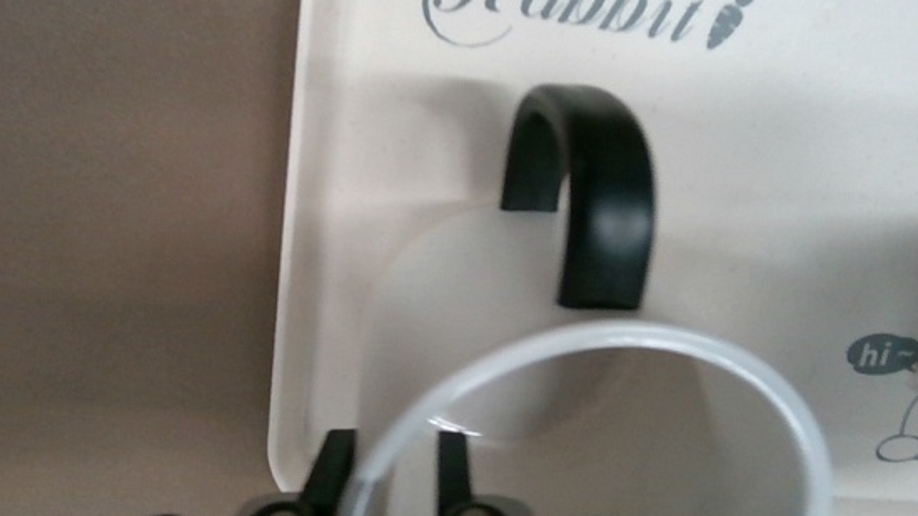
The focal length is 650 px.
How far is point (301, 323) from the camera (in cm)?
18.8
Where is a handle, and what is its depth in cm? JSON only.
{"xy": [573, 131], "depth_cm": 12.1}
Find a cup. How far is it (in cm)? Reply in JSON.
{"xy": [691, 448], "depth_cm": 16.7}
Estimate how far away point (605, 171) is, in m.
0.115
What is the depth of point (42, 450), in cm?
20.5
